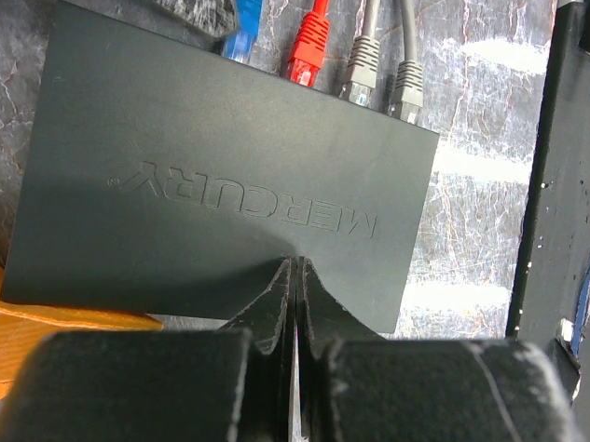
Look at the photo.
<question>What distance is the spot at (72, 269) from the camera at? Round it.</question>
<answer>13 centimetres.</answer>
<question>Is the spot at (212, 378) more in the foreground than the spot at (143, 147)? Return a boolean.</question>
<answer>True</answer>
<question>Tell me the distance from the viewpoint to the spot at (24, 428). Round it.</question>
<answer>3 centimetres.</answer>
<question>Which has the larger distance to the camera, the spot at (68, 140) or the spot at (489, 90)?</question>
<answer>The spot at (489, 90).</answer>
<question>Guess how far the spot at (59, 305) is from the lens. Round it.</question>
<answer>13 centimetres.</answer>
